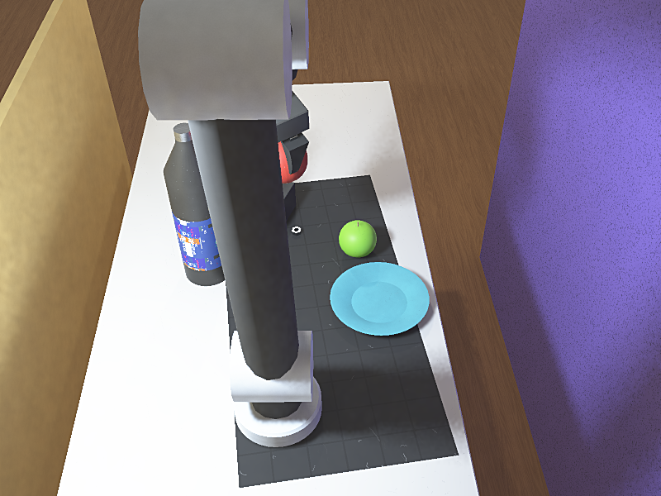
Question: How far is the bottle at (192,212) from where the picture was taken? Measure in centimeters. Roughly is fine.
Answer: Looks like 117cm.

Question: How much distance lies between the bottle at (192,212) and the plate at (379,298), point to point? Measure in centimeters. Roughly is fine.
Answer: It comes to 36cm.

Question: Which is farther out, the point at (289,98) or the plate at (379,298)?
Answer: The plate at (379,298) is more distant.

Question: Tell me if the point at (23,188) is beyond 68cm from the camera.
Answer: Yes

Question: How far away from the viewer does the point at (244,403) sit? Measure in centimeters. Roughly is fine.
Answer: The point at (244,403) sits about 107cm away.

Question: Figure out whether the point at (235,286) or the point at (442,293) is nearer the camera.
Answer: The point at (235,286), by the look of it.

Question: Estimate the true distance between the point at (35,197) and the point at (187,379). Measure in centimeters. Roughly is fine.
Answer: ~44cm

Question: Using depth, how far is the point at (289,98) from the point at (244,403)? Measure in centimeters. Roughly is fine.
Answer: I'd say 59cm.

